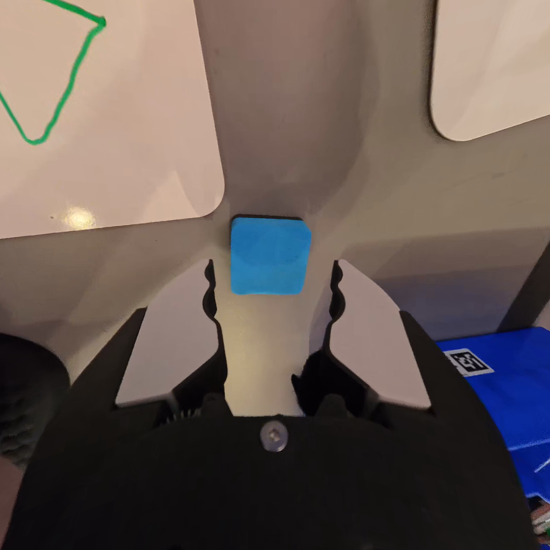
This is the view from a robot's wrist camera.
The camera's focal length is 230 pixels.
Verify: pixel (45, 444) has smaller depth from the camera than pixel (47, 253). Reply YES or NO.
YES

Estimate depth: pixel (533, 35). [centimeters] Leave out the unit.
12.6

please estimate depth for pixel (138, 324)
[centimeters] Leave out the unit.
8.1

Find the depth of pixel (461, 356). [centimeters] Leave out the unit.
22.9

